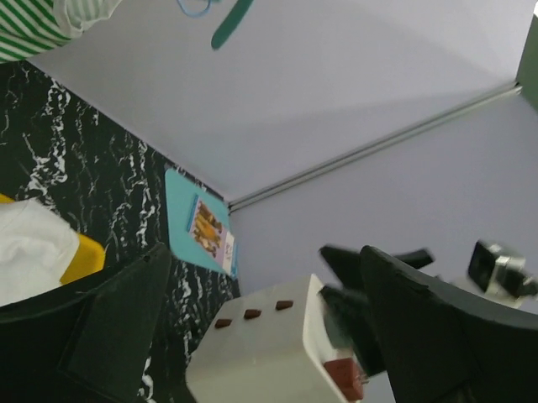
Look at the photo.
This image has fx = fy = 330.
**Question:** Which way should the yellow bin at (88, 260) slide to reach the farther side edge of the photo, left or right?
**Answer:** right

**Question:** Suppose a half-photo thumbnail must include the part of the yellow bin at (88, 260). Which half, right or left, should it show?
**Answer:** left

